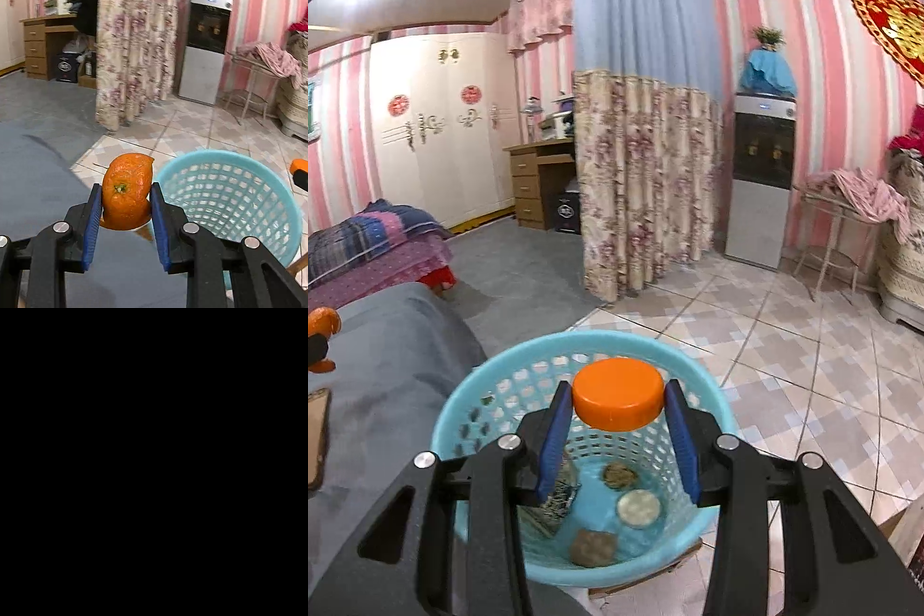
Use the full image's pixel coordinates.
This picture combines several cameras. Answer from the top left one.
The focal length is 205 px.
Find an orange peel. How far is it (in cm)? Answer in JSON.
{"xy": [127, 195], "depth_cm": 10.1}
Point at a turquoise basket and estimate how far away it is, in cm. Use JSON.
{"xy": [228, 194], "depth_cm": 37.0}
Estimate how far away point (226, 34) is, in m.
1.397
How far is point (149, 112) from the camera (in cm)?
155.8
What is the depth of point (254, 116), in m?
1.663
